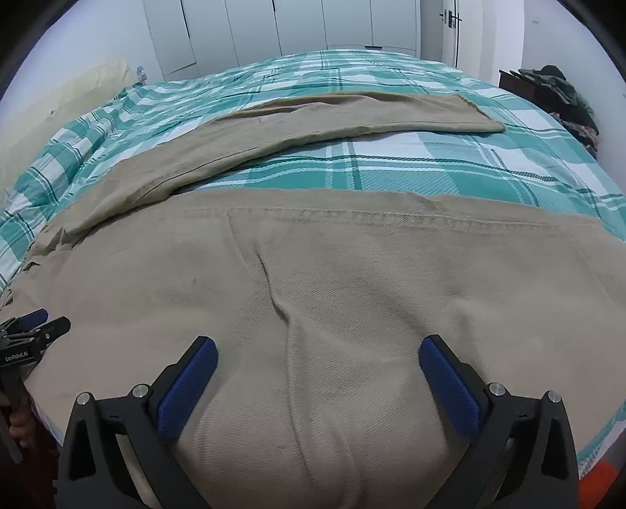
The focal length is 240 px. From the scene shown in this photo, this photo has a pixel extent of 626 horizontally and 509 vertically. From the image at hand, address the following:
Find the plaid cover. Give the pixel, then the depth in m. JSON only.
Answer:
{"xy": [429, 172], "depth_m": 0.172}

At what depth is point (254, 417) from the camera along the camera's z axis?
0.08 metres

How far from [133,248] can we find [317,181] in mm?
164

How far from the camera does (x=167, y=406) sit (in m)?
0.06

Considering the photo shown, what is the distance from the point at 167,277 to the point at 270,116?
27.8 cm

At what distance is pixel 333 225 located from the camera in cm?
14.5

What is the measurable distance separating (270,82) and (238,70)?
790mm

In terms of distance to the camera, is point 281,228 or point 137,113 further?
point 137,113

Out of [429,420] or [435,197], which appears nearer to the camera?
[429,420]

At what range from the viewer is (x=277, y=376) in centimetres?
9.6

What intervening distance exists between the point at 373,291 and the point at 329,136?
0.609ft

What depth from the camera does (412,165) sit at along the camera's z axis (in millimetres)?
181

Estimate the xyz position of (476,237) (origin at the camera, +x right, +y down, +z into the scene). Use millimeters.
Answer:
(97, -19, 122)

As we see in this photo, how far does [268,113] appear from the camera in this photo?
30.4 centimetres

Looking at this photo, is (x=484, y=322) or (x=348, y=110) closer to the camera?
(x=484, y=322)

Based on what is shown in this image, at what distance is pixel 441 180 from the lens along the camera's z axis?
0.16m

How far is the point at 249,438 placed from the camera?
78 millimetres

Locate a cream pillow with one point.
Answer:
[59,101]

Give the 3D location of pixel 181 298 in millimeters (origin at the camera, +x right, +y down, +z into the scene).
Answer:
(-80, 17, 125)
